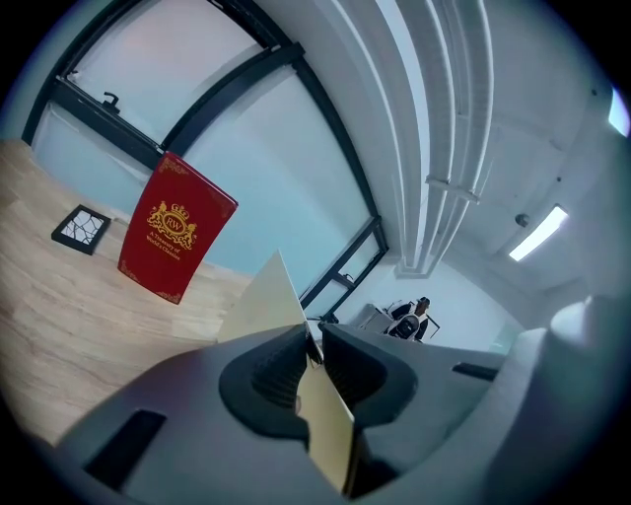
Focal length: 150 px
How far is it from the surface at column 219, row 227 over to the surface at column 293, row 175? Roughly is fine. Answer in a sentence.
My estimate is 79 cm.
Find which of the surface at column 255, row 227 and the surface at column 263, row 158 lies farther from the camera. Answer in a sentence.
It would be the surface at column 255, row 227.
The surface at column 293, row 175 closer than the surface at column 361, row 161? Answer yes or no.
Yes.
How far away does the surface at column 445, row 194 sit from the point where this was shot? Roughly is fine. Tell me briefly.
Depth: 91 cm.
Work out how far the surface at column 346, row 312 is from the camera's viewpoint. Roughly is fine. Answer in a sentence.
I'd say 238 cm.
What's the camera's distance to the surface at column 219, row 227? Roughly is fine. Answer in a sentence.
That's 25 cm.
